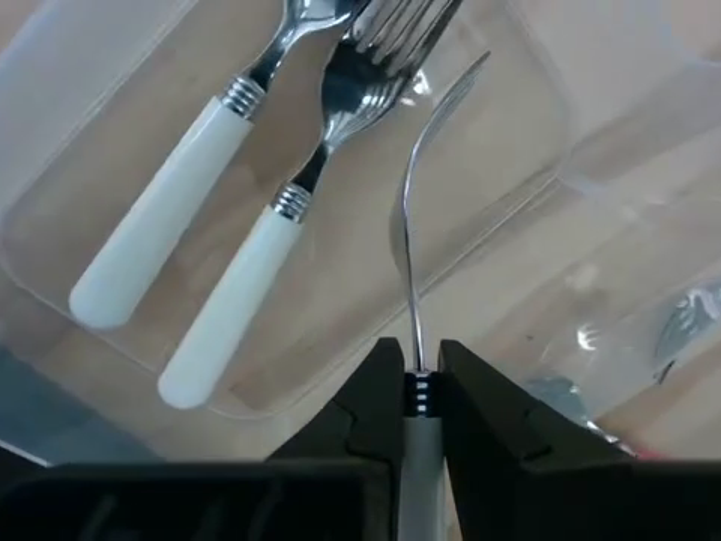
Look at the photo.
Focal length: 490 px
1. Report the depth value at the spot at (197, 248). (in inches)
6.6 in
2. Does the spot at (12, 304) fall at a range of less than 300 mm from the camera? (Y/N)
Y
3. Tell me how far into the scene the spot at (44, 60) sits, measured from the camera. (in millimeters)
137 mm
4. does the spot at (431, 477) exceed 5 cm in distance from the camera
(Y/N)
Y
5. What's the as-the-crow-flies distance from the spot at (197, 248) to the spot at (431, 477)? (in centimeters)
11.3 cm
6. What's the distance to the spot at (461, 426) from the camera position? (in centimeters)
7.6 cm
